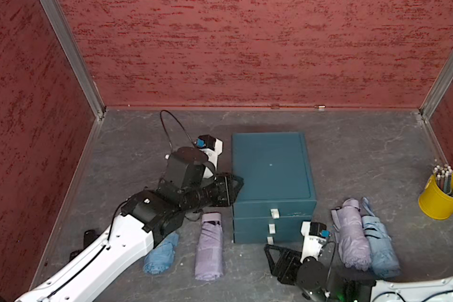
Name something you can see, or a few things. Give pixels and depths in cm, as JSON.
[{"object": "pens in cup", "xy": [443, 173], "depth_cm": 85.7}, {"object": "yellow pen cup", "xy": [435, 203], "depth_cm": 92.7}]
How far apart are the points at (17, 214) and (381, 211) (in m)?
0.956
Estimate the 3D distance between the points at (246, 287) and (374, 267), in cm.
32.0
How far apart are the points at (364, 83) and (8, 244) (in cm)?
112.7
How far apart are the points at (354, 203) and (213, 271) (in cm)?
41.7
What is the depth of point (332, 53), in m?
1.092
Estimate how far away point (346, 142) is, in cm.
114.4
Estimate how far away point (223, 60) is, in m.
1.111
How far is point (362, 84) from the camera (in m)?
1.187
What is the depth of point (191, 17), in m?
0.984
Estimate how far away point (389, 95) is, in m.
1.230
